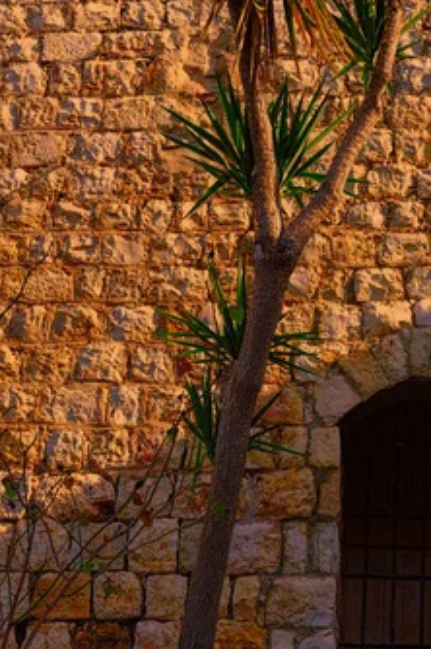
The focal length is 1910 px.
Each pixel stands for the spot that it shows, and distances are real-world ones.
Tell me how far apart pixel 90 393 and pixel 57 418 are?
0.65 ft

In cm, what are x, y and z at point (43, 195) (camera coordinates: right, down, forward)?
(-84, -63, 942)

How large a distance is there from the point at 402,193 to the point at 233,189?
0.82m

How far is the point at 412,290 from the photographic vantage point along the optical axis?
354 inches

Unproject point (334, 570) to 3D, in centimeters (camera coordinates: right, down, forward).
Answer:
(53, 110, 850)

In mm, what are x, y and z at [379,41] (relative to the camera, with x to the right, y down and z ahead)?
(659, -1134, 7732)

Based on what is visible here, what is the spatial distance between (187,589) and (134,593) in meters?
0.38

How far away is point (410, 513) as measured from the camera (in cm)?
997

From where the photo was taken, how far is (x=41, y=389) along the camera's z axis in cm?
902

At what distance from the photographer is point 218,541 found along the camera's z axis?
7.39 metres

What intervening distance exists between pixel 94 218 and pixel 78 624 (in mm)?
2025

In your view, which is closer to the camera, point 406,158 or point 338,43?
point 338,43

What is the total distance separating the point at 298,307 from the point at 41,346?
1.24m

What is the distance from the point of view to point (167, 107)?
9535mm

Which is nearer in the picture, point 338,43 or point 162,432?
point 338,43

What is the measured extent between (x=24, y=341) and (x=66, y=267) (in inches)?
16.6

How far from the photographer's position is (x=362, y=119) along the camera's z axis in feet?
24.8

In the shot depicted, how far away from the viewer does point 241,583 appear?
846 cm

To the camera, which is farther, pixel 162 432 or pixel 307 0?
pixel 162 432

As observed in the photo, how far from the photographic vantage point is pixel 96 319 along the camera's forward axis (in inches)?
359

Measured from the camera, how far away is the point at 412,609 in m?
9.88
